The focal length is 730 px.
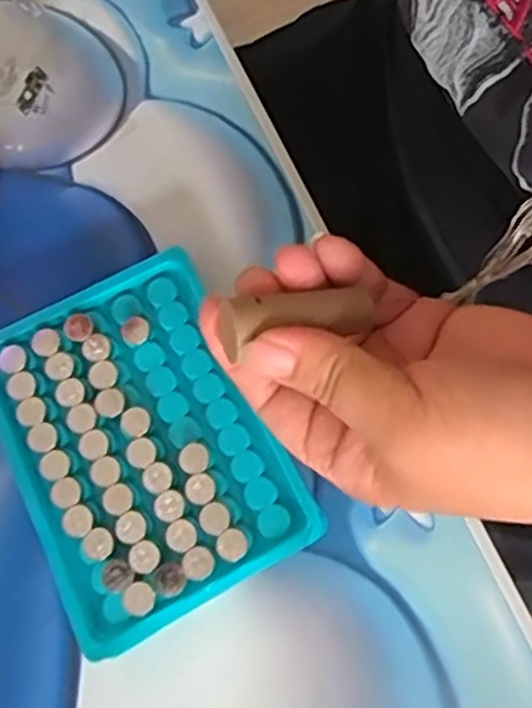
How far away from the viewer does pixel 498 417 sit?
0.202 m

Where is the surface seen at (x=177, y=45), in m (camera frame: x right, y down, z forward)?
(-0.042, -0.153, 0.357)

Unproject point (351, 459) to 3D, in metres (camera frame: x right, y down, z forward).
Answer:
(0.029, 0.034, 0.237)

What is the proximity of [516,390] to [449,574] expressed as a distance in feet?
0.341

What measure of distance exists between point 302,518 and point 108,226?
15.9cm

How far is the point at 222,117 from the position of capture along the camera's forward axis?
1.132 ft

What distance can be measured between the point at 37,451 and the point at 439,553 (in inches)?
6.26

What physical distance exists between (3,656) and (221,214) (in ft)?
0.649

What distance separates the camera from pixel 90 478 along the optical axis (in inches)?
11.22

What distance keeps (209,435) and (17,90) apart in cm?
18.8

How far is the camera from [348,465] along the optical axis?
0.779 feet

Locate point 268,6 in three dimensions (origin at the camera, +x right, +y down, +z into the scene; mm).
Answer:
(6, -491, 1002)

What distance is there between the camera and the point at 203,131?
1.127ft

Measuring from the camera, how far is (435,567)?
280 mm

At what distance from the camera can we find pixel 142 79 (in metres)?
0.354

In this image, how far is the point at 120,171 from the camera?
34.2 cm

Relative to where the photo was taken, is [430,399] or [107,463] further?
[107,463]

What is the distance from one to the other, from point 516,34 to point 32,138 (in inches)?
8.94

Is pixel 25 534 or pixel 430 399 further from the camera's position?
pixel 25 534

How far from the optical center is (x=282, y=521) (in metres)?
0.277
